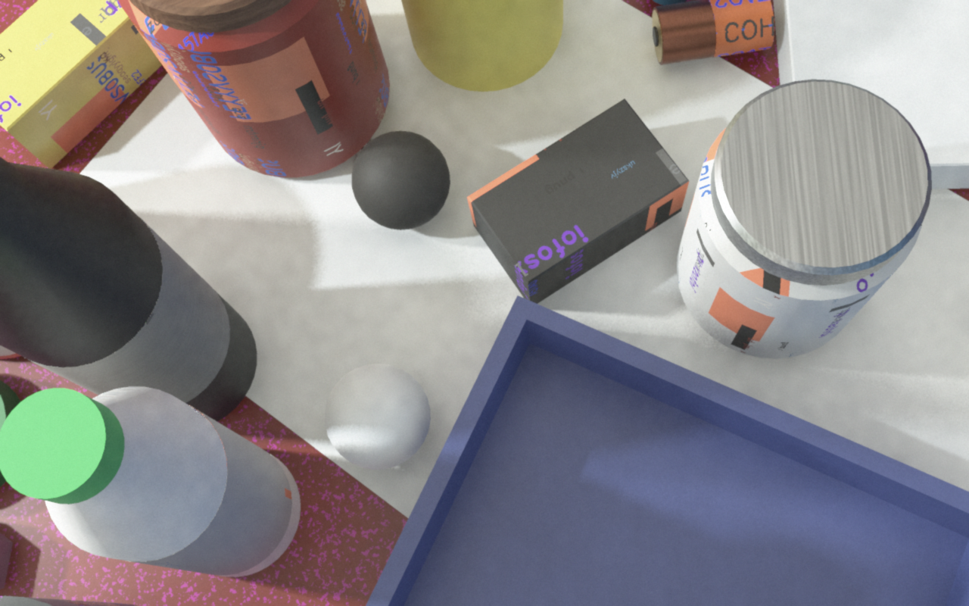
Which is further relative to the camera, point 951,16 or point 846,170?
point 951,16

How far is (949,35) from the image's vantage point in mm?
461

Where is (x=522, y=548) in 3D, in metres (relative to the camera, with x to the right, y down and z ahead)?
(0.015, 0.099, 0.433)

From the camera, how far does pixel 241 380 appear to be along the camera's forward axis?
451 millimetres

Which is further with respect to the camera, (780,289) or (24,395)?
(24,395)

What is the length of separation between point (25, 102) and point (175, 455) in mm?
224

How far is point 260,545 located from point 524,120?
22.1 centimetres

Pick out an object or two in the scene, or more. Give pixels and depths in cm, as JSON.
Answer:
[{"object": "ball", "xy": [400, 180], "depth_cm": 44.3}, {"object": "jar", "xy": [801, 217], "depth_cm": 35.5}]

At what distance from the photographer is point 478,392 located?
41.5cm

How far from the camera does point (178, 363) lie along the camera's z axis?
391 millimetres

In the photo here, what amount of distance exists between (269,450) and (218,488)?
4.46 inches

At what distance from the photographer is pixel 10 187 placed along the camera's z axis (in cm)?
28.9

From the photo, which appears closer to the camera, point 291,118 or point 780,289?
point 780,289

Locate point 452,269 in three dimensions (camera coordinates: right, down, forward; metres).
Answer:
(-0.014, -0.015, 0.473)

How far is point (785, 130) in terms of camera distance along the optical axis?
36.5 cm

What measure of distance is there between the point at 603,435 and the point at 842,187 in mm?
146

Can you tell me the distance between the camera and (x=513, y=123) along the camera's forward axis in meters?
0.492

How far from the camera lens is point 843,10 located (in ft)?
1.534
